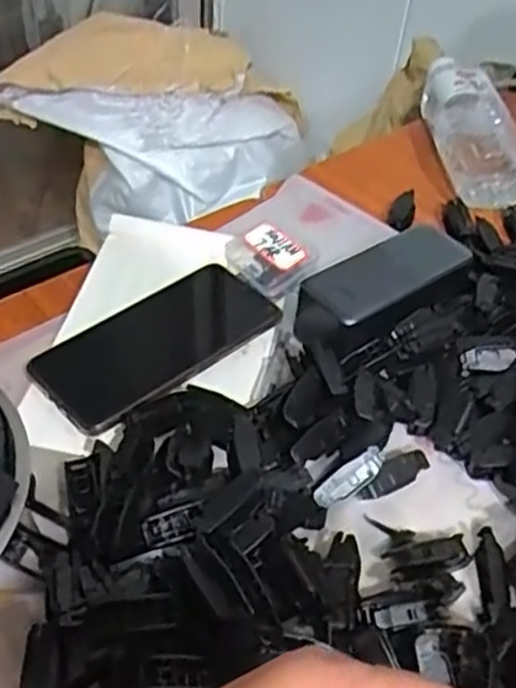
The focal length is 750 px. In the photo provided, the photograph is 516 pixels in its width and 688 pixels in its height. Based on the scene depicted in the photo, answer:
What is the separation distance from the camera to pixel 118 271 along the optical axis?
1.798ft

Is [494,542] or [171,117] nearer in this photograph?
[494,542]

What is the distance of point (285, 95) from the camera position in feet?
3.83

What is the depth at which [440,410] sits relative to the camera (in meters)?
0.48

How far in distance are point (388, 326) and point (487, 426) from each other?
3.67 inches

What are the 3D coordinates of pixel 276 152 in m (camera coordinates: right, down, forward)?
(0.029, -0.304, 1.211)

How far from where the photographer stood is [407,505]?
446 millimetres

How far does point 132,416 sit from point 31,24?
48.13 inches

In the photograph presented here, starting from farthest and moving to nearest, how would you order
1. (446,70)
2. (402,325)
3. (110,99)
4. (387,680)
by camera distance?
1. (110,99)
2. (446,70)
3. (402,325)
4. (387,680)

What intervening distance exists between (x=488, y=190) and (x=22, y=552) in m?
0.47

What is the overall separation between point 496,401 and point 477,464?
4.5 centimetres

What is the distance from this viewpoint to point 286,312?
1.788 ft

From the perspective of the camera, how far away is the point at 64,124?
1126 mm

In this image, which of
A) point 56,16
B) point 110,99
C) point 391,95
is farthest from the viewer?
point 56,16

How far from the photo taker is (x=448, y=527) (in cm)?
43.7

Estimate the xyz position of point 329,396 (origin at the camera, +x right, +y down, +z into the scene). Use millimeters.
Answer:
(45, 33, 466)

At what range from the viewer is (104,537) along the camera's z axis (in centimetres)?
38.2

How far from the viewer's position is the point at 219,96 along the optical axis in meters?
1.12

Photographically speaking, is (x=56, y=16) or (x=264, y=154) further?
(x=56, y=16)

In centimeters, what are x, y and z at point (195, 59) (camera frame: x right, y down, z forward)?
(-9.4, -42.4, 114.5)

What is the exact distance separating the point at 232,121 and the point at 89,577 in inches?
35.01

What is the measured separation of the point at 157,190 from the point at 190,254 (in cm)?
61.2

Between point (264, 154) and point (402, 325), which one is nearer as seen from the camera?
point (402, 325)
